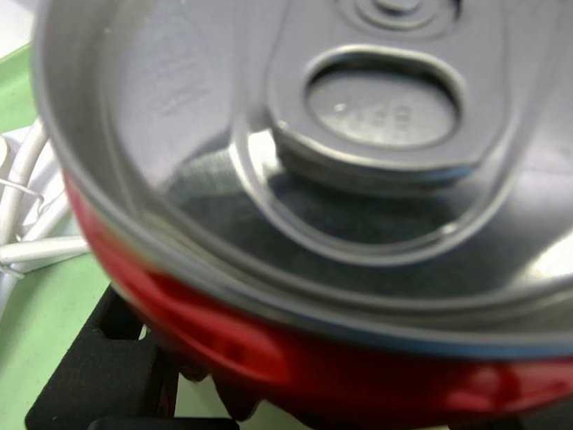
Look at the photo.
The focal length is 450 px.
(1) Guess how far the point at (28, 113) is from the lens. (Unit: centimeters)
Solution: 22.3
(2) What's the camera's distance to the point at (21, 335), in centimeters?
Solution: 16.4
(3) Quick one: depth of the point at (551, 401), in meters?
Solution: 0.098
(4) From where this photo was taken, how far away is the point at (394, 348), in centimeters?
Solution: 8.6
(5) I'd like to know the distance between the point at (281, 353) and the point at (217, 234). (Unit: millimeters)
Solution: 73
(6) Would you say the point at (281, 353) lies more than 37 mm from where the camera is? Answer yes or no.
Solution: Yes.
